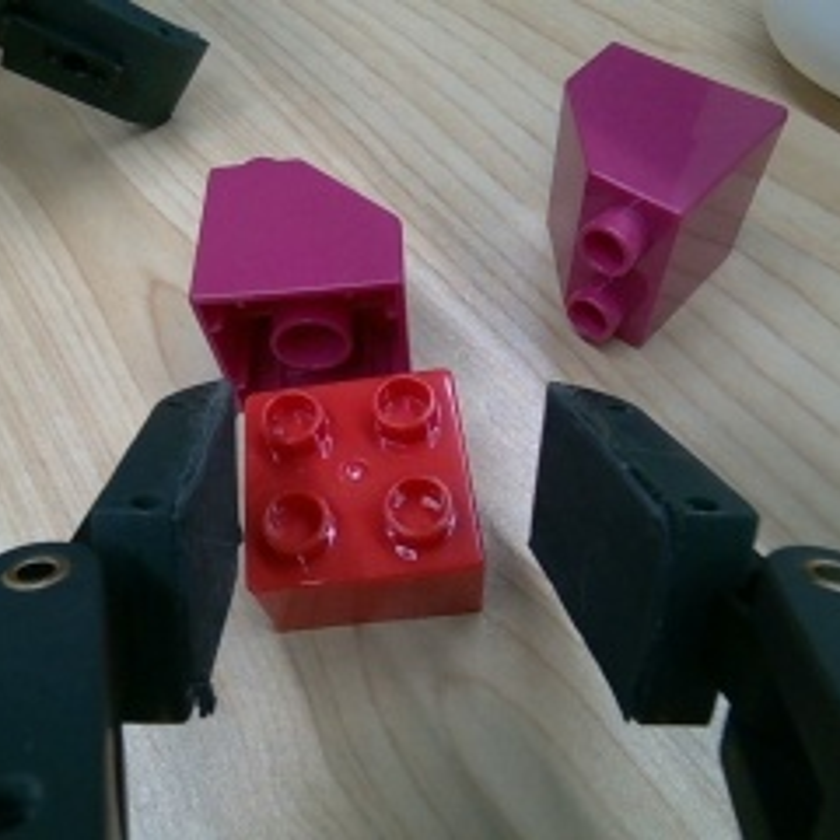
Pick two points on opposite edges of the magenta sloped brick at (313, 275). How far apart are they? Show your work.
Real size: about 3.1 cm
Edges: (192, 286), (405, 267)
Size in the image = sqrt((405 - 192)^2 + (286 - 267)^2) = 214 px
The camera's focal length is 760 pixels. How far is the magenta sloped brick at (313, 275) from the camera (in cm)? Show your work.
Depth = focal length * real size / size in the image = 760 * 3.1 / 214 = 11.0 cm
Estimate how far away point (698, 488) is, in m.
0.07
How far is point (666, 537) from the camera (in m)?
0.07
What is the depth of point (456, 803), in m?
0.10
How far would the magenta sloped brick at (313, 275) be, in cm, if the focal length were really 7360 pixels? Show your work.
Depth = focal length * real size / size in the image = 7360 * 3.1 / 214 = 106.6 cm
